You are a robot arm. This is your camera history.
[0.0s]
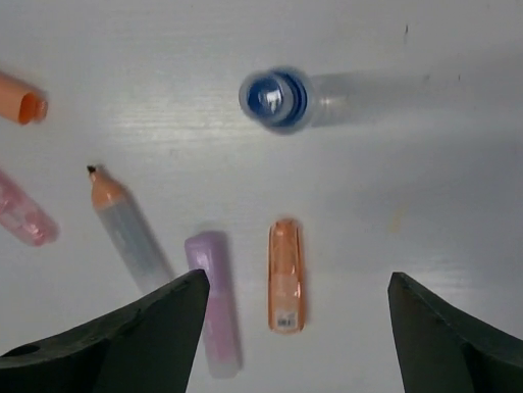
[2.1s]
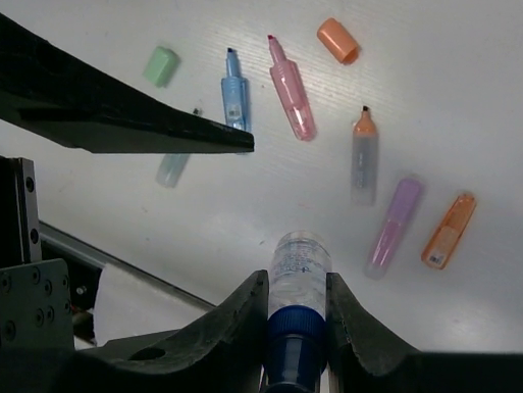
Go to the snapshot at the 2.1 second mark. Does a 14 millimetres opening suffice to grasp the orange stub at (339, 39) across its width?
No
